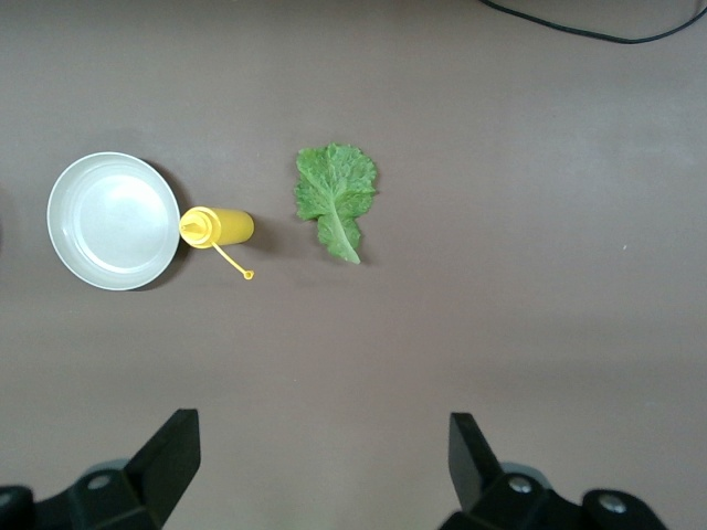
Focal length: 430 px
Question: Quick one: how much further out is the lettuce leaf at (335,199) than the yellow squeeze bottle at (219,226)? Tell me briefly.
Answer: Estimated 4.1 in.

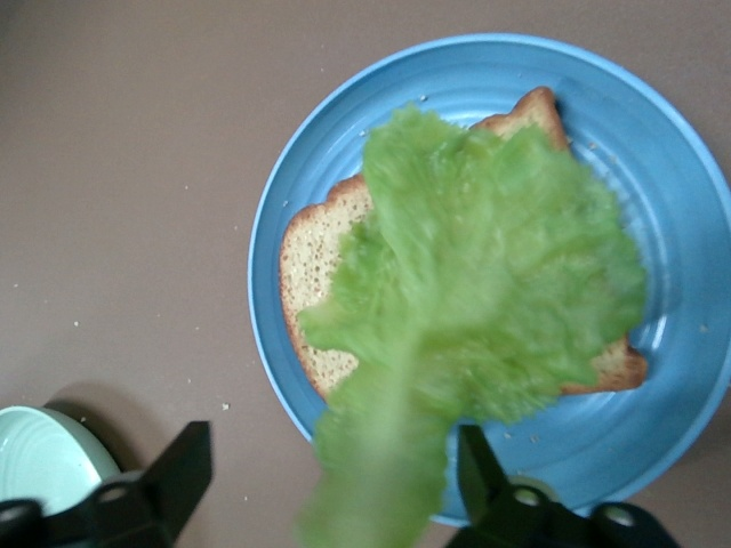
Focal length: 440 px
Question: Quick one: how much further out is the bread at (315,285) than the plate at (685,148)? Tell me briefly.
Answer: Estimated 2.5 in.

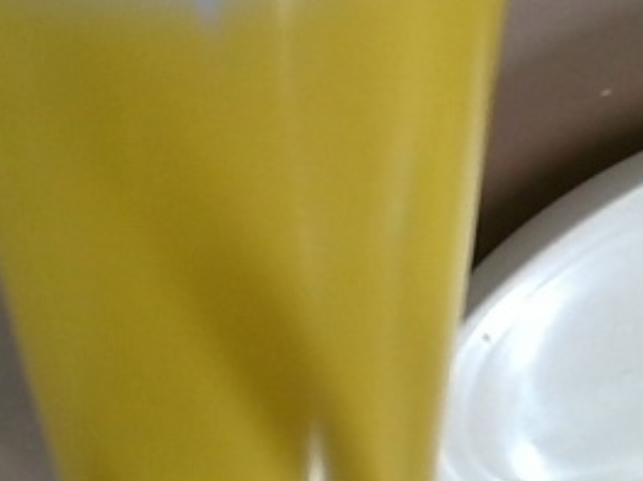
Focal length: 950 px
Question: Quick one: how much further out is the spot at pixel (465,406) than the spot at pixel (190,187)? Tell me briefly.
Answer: Estimated 4.6 in.

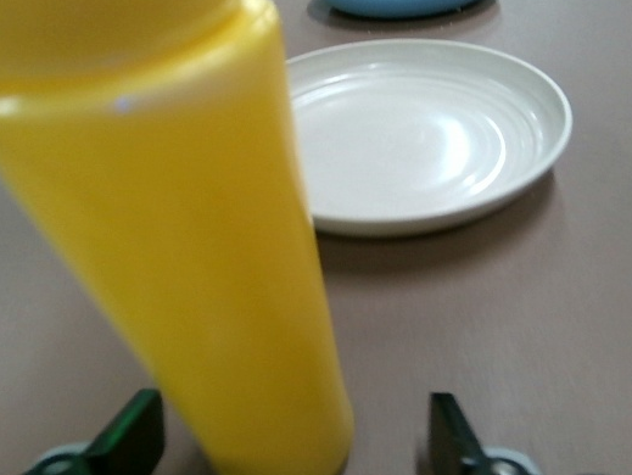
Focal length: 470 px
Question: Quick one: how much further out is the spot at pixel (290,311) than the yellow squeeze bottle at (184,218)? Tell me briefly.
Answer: Estimated 0.9 in.

